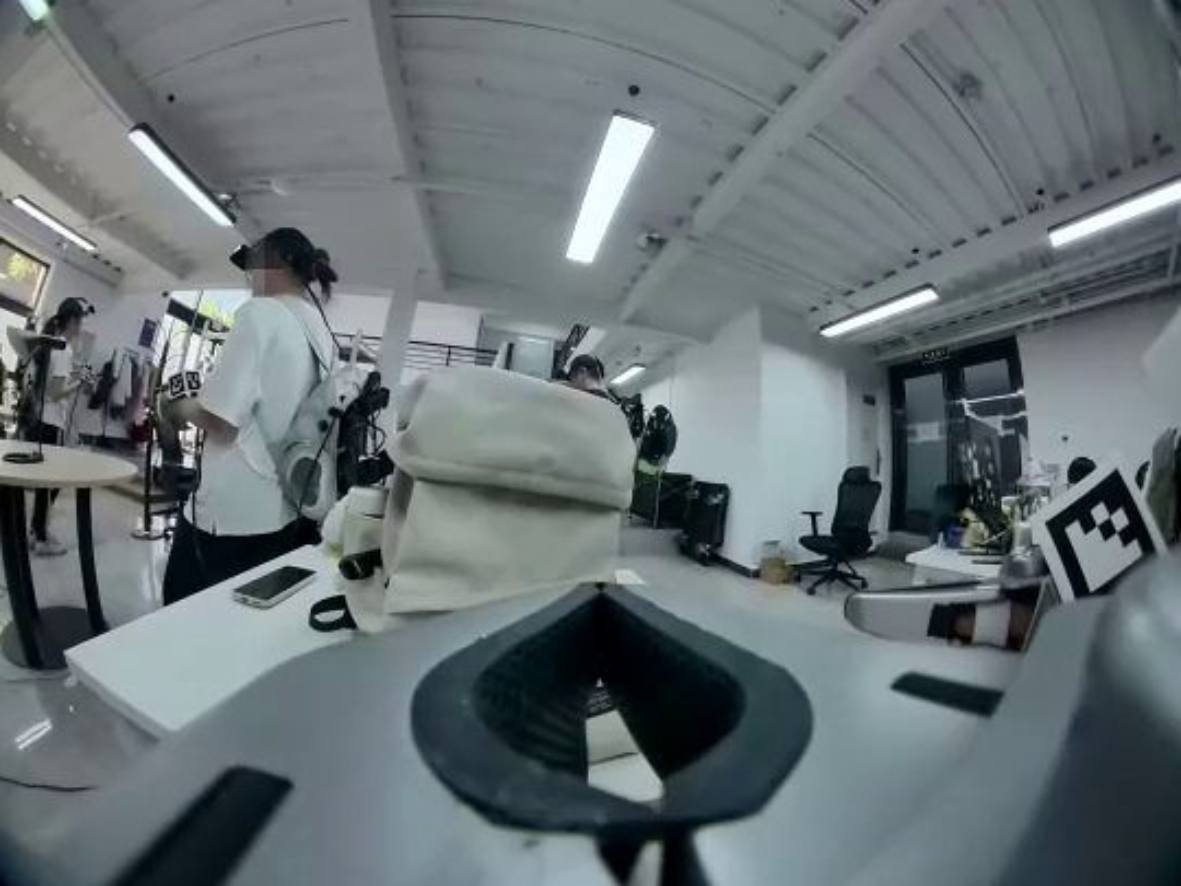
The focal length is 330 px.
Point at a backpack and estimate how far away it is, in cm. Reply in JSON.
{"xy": [504, 497], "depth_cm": 32.9}
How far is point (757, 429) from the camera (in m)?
3.13
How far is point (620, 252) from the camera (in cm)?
278.4
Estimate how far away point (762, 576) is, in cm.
280.5
